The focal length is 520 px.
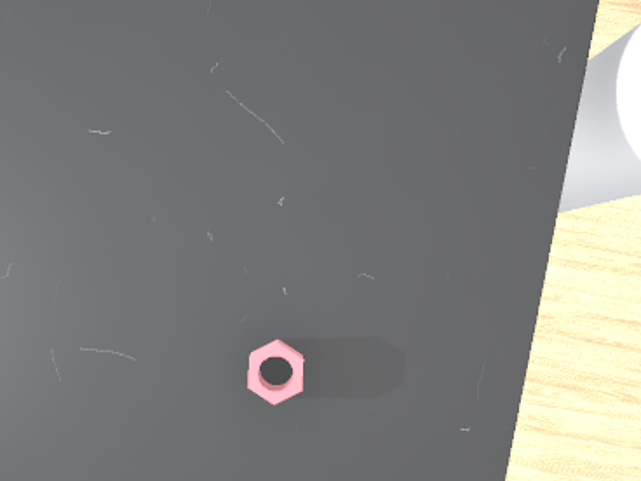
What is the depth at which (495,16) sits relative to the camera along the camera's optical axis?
272 mm

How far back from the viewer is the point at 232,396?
253mm

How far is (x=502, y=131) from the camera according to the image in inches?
10.58

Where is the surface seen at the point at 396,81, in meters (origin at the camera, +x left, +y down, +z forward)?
(-0.036, -0.076, 0.268)

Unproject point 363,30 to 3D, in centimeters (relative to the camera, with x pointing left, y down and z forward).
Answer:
(-2.0, -10.1, 26.8)

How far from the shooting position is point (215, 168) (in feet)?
0.85

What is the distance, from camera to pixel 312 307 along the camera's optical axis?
25.8cm

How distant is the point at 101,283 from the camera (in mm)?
253

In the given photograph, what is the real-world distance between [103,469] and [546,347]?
42.60 inches

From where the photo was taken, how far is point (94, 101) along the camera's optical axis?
25.9 centimetres

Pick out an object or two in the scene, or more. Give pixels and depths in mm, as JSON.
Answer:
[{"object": "nut", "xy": [269, 389], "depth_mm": 242}]

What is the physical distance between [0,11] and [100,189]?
99 mm

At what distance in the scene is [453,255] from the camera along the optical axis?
0.26m
